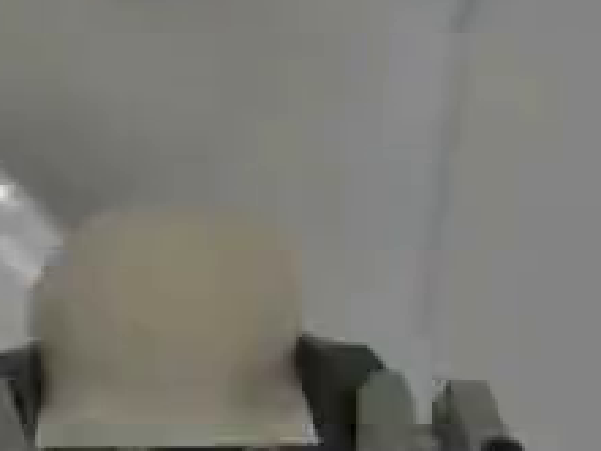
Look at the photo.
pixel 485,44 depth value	57.7 cm.
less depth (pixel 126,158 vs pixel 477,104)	Pixel 126,158.
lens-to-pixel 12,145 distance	40.9 cm.
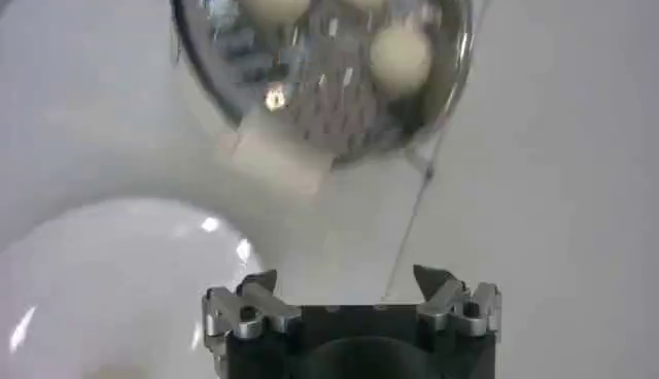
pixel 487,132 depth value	69.7 cm.
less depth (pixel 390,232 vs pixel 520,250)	Pixel 390,232.
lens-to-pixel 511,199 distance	72.7 cm.
